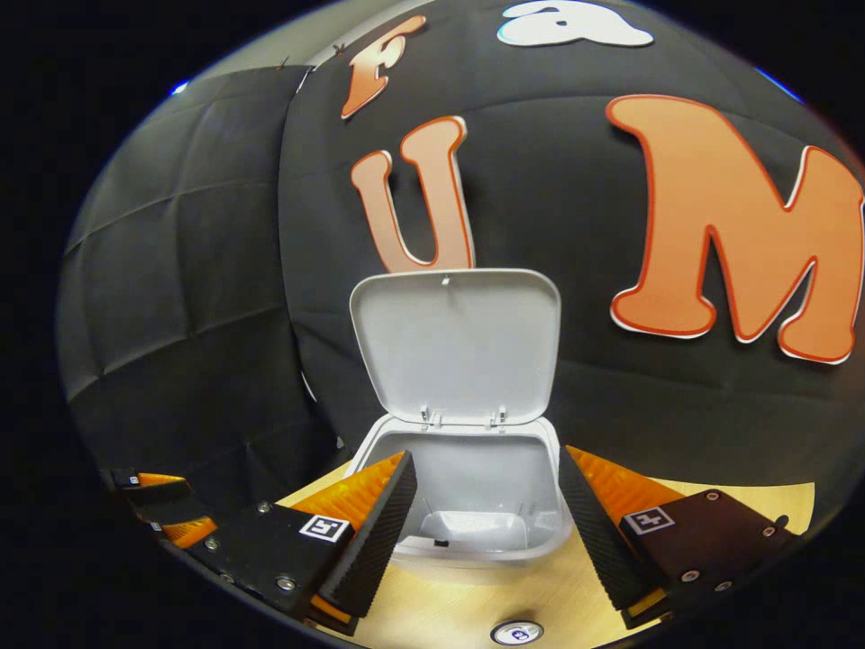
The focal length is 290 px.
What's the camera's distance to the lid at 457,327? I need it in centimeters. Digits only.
25.3
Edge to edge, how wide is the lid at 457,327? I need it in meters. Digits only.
0.188
